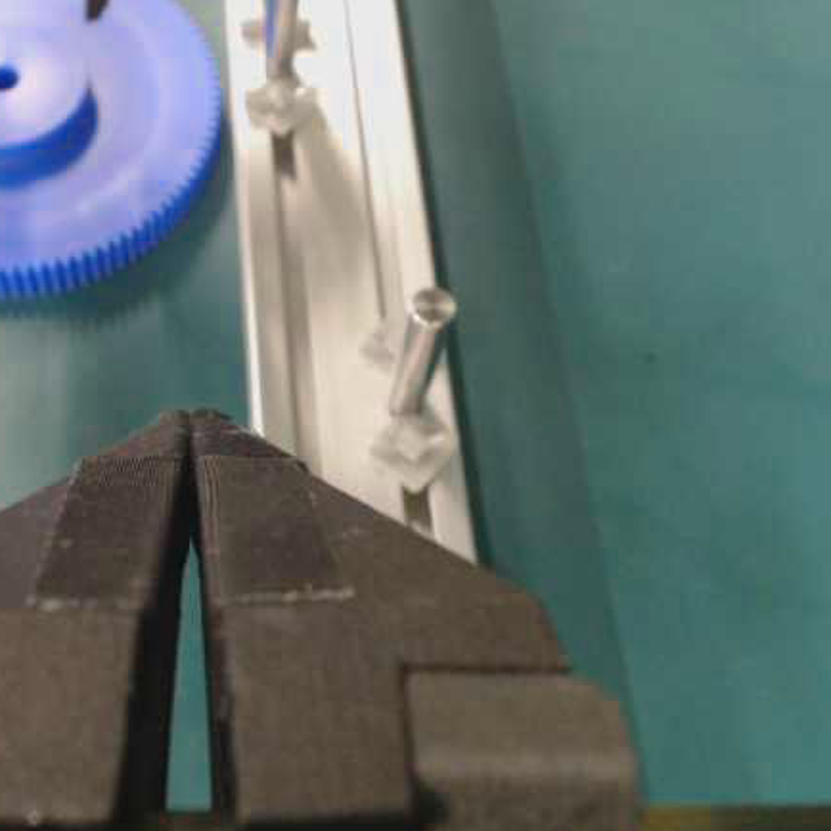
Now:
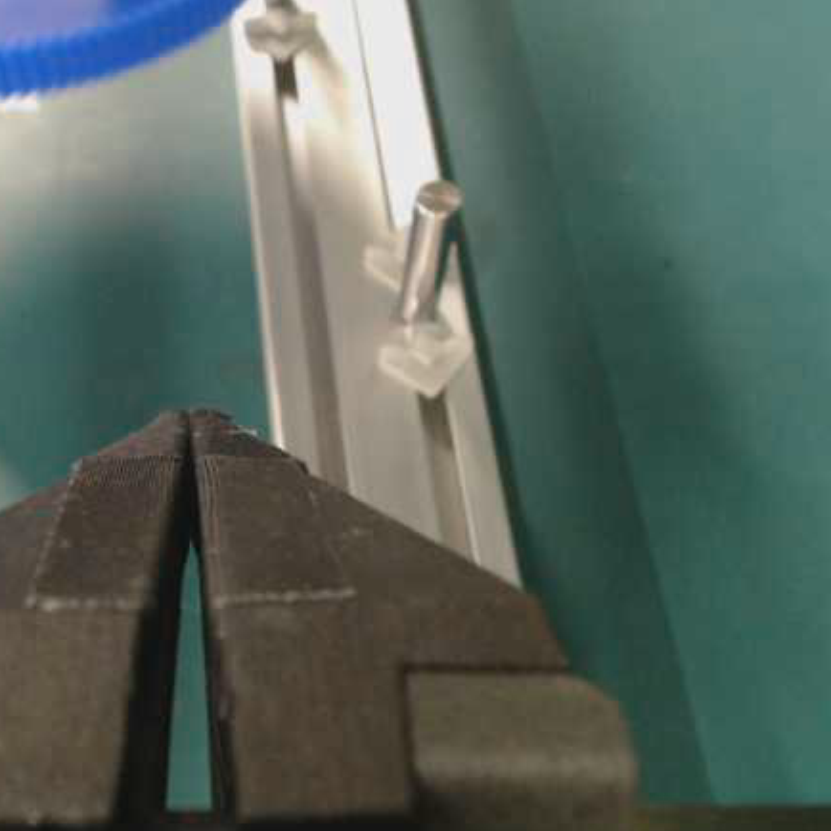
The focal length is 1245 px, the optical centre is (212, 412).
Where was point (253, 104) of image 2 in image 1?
[251, 180]
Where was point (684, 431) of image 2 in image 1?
[658, 532]
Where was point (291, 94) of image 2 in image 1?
[289, 172]
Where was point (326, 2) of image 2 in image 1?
[327, 79]
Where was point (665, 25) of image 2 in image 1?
[657, 117]
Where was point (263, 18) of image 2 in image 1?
[264, 90]
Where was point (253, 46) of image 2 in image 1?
[253, 121]
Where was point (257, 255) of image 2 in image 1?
[249, 334]
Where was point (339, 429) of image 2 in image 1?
hidden
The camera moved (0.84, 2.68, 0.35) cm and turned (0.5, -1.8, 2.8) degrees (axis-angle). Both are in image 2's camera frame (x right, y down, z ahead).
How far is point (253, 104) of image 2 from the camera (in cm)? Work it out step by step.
Match in image 1: (251, 180)
Lens distortion: small
Without the rotation = (251, 180) rotated by (-0.5, 1.8, -2.8) degrees = (279, 188)
Disparity in y = 188 - 104 = 84 px
Pixels from centre = 188 - 412 = -224 px
Depth = (focal length * move down - pixels from centre * move ahead) / disparity = (1245 * 2.68 - (-224) * 0.35) / 84 = (3336.6 - (-78.4)) / 84 = 3415 / 84 = 40.7 cm
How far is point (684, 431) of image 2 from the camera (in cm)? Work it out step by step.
Match in image 1: (658, 532)
Lens distortion: small
Without the rotation = (658, 532) rotated by (-0.5, 1.8, -2.8) degrees = (709, 521)
Disparity in y = 521 - 431 = 90 px
Pixels from centre = 521 - 412 = 109 px
Depth = (focal length * move down - pixels from centre * move ahead) / disparity = (1245 * 2.68 - 109 * 0.35) / 90 = (3336.6 - 38.15) / 90 = 3298.45 / 90 = 36.6 cm
